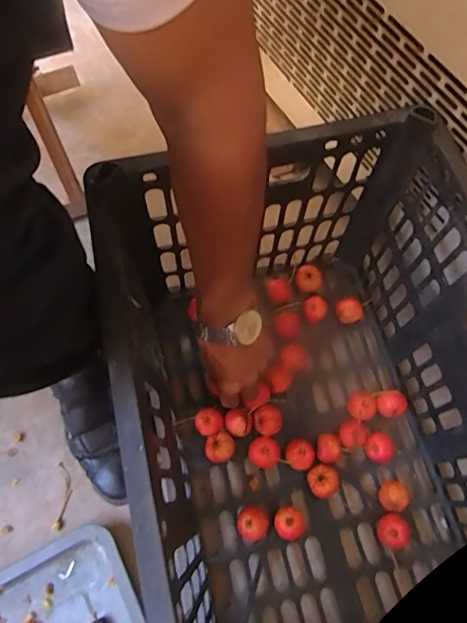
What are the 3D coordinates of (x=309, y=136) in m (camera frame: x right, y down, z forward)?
(0.067, -0.155, 0.404)

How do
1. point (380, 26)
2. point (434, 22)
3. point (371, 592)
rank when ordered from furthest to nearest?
point (371, 592) → point (380, 26) → point (434, 22)

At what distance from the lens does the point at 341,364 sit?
586mm

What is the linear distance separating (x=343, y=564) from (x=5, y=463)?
41.2cm

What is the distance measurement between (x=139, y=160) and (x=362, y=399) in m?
0.364

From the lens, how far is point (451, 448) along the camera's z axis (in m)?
0.476

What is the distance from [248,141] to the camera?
27.0 cm

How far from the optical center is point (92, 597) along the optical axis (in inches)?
19.54

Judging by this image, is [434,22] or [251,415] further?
[251,415]

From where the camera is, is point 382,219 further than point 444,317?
Yes

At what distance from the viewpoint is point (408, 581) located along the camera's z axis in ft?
1.609

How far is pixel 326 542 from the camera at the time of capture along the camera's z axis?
0.510m

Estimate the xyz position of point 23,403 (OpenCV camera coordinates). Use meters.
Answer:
(-0.265, 0.116, 0.575)

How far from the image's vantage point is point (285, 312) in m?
0.594

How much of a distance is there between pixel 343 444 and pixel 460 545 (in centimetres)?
16.6

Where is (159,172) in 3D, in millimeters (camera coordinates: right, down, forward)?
(-63, -120, 392)

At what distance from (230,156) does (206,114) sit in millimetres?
32

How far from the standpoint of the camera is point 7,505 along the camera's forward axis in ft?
1.757

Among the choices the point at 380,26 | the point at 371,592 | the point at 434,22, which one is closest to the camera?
the point at 434,22

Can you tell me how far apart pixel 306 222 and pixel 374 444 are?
0.266 metres

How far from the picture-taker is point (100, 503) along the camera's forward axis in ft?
1.756

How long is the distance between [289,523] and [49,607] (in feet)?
0.901
